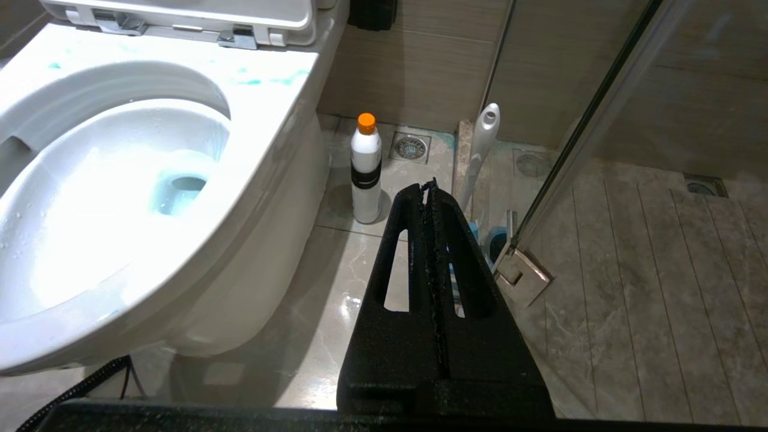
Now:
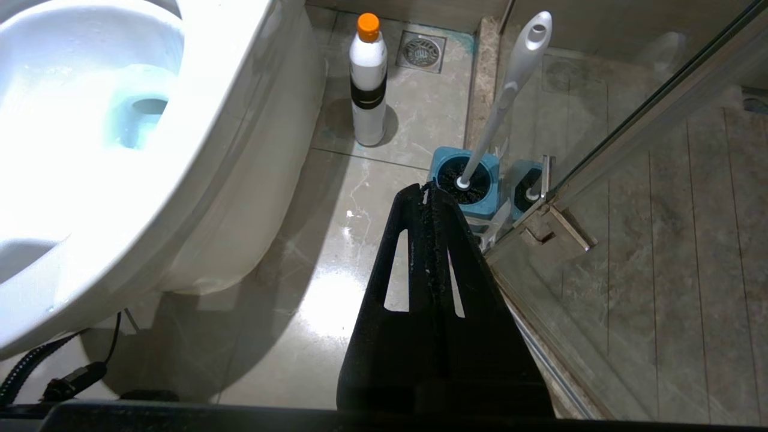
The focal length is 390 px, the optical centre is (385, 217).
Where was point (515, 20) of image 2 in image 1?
hidden
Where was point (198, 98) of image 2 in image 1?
[238, 164]
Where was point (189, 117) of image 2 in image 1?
[231, 177]
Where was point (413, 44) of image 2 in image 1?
[403, 141]
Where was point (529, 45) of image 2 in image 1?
[485, 126]
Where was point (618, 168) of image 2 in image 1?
[556, 208]
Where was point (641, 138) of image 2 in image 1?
[565, 182]
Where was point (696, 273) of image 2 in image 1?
[670, 332]
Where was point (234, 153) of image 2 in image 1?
[258, 211]
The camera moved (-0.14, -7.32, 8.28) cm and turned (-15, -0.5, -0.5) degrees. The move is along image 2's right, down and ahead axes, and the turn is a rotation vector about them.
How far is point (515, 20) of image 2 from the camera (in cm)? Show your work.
Same point in image 1: hidden, so can't triangulate
Estimated depth ≈ 76.7 cm
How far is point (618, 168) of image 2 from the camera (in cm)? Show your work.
Same point in image 1: (556, 208)
Lens distortion: small
Without the rotation = (556, 208) rotated by (15, 0.5, 0.5) degrees = (568, 104)
Parallax in y = 104 − 168 = -64 px
Pixels from centre = 104 − 217 = -113 px
Depth = (focal length × move down − pixels from centre × move ahead) / parallax = (390 × (-7.32) − (-113) × 8.28) / (-64) = (-2854.8 − (-935.64)) / (-64) = -1919.16 / (-64) = 30.0 cm
